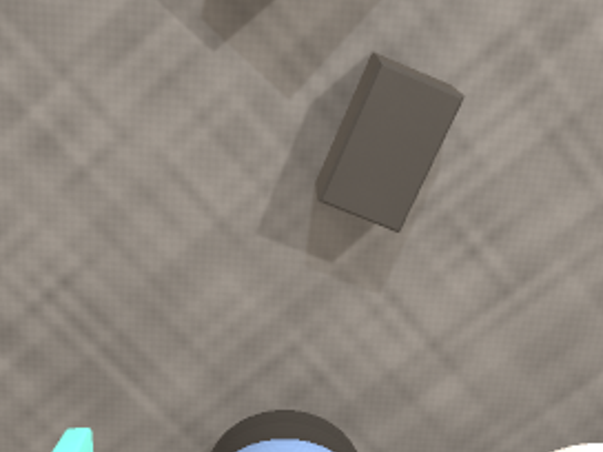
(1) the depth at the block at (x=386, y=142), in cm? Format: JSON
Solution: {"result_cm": 19.1}
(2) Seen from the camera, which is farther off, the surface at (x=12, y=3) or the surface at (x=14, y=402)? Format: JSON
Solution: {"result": "surface at (x=14, y=402)"}
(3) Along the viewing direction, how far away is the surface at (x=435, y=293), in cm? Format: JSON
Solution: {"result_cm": 22.2}
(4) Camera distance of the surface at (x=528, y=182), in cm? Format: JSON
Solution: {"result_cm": 21.3}
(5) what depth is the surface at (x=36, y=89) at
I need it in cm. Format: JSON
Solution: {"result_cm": 20.3}
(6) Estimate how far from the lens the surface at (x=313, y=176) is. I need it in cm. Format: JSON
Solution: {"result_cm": 21.1}
